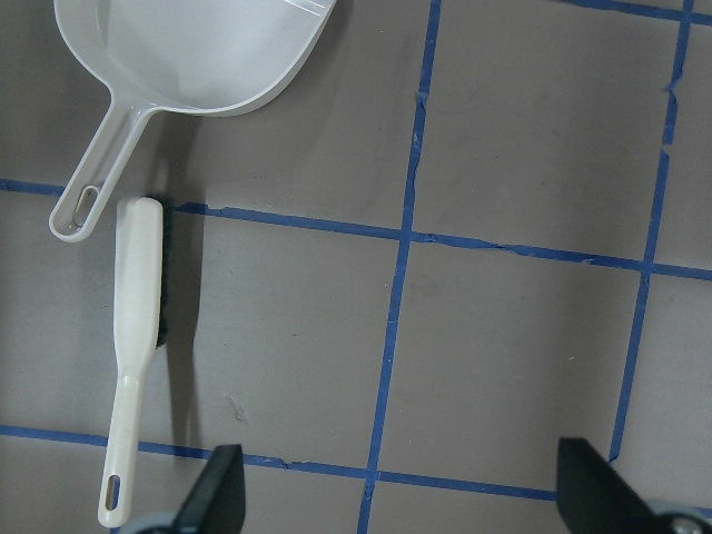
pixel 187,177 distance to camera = 19.3 inches
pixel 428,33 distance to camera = 19.0 inches
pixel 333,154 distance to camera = 19.3 inches
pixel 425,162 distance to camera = 19.4 inches
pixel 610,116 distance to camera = 19.3 inches
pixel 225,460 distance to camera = 5.3 inches
